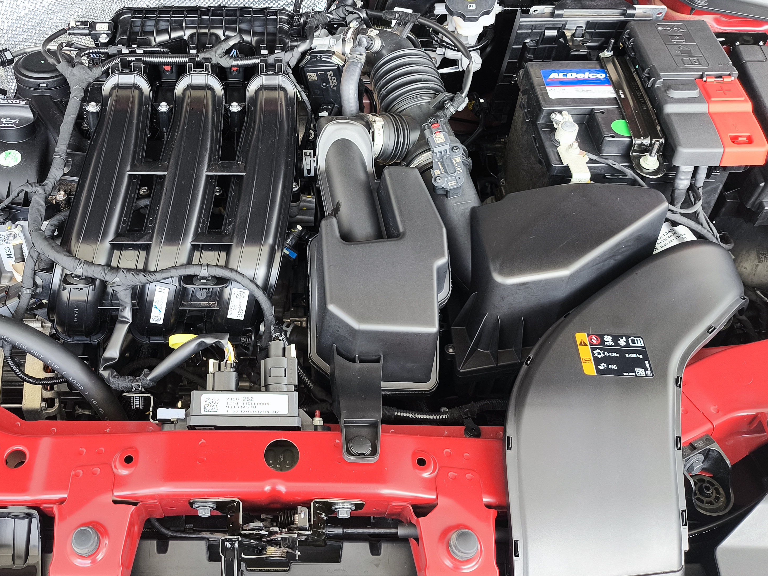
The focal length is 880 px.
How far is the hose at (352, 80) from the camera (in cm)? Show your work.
Edges: (358, 34), (348, 116)
Actual span ~ 11.5 cm
Span in the image = sqrt((358 - 348)**2 + (116 - 34)**2) = 83 px
Depth = focal length * actual span / span in the image = 880 * 11.5 / 83 = 121.9 cm
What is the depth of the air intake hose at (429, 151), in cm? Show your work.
Edges: (387, 29), (457, 280)
Actual span ~ 33.0 cm
Span in the image = sqrt((457 - 387)**2 + (280 - 29)**2) = 261 px
Depth = focal length * actual span / span in the image = 880 * 33.0 / 261 = 111.3 cm
